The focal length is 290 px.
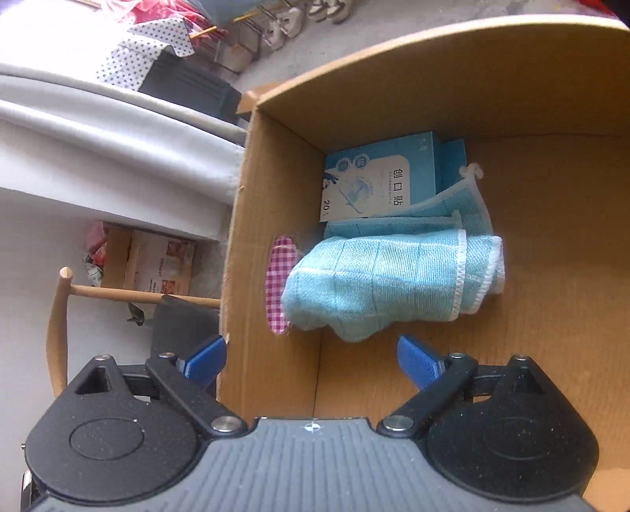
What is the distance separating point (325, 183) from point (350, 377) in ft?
0.588

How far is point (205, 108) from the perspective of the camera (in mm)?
1102

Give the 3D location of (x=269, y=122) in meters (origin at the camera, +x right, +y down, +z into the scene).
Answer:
(-0.036, -0.118, 0.217)

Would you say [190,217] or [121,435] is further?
[190,217]

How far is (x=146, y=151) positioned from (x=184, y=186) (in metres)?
0.235

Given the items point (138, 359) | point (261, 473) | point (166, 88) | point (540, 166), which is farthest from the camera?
point (138, 359)

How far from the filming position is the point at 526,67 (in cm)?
10.3

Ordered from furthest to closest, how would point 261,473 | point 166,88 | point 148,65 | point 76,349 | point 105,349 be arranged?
point 105,349 → point 76,349 → point 166,88 → point 148,65 → point 261,473

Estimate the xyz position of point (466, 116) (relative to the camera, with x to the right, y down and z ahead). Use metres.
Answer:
(0.110, -0.109, 0.170)

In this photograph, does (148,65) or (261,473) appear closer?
(261,473)

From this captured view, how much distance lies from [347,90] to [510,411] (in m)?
0.196

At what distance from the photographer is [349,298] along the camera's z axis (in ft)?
0.673

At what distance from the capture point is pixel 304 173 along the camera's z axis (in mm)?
264

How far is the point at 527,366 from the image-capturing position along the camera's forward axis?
0.255 feet

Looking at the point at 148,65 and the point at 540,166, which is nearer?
the point at 540,166

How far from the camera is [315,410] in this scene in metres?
0.272

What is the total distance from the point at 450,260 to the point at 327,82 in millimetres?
140

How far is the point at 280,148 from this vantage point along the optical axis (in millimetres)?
237

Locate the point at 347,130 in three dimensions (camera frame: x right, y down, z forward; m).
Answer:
(0.028, -0.113, 0.221)

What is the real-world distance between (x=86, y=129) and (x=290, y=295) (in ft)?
3.029

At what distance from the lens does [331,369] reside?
0.877 feet

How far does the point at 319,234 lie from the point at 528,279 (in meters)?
0.192

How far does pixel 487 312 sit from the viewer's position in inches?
7.37
